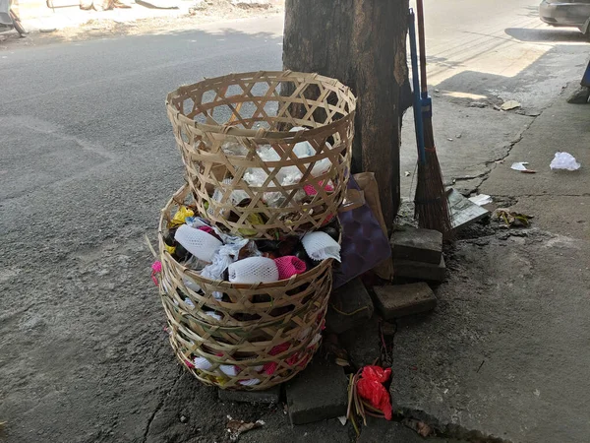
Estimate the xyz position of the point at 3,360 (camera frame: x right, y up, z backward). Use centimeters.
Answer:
(-129, -62, -214)

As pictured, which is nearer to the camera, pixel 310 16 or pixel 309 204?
pixel 309 204

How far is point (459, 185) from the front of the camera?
361 cm

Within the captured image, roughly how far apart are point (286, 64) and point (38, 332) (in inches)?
70.1

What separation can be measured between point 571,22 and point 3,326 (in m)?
11.0

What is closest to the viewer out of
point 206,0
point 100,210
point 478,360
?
point 478,360

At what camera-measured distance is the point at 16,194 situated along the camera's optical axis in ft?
11.5

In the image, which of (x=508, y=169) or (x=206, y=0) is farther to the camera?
(x=206, y=0)

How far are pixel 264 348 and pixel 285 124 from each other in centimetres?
120

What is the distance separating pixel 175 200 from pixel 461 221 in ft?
5.62

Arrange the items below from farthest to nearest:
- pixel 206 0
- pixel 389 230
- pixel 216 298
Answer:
1. pixel 206 0
2. pixel 389 230
3. pixel 216 298

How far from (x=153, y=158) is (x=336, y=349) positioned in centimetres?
269

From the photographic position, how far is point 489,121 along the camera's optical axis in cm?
500

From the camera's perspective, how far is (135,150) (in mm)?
4305

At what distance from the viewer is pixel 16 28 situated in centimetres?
913

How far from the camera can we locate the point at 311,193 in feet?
6.14

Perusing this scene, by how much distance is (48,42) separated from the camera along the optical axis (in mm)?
8672

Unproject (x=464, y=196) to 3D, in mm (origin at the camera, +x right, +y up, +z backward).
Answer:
(1183, 175, -3367)

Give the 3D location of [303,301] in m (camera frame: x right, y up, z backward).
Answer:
(0.03, -0.32, -1.92)

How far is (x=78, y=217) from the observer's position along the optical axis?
3.24 metres

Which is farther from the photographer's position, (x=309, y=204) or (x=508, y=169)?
(x=508, y=169)

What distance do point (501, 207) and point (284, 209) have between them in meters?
2.14

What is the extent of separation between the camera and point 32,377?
6.77ft
